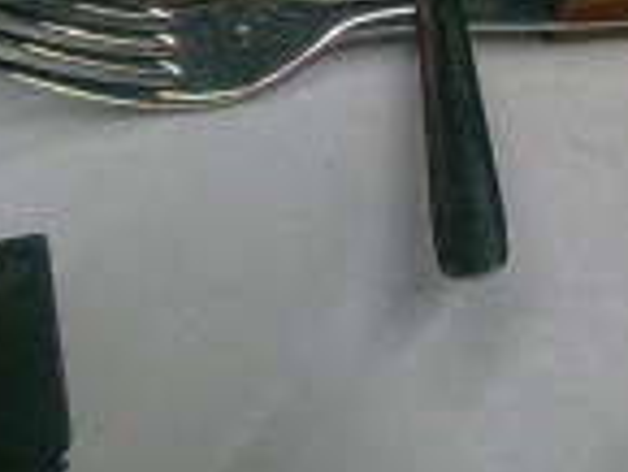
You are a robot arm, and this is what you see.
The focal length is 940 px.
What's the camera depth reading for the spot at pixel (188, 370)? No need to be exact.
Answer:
134 mm
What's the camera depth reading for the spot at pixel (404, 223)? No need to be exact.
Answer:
147 mm
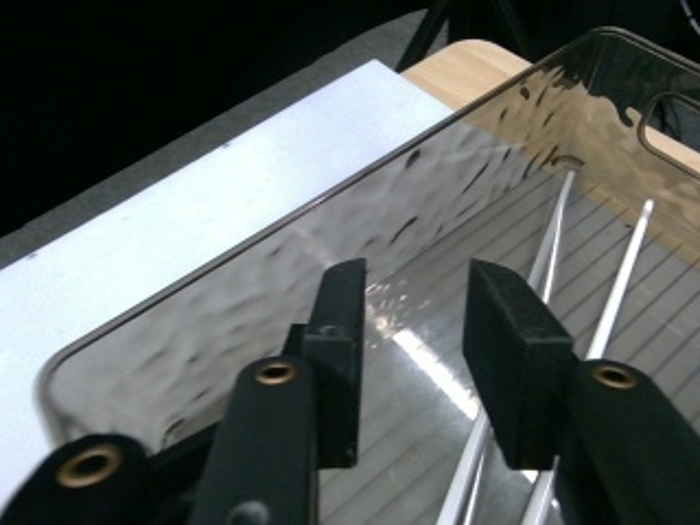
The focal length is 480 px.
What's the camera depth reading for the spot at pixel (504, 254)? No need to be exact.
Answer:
232 mm
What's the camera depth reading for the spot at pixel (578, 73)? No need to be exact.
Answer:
221 mm
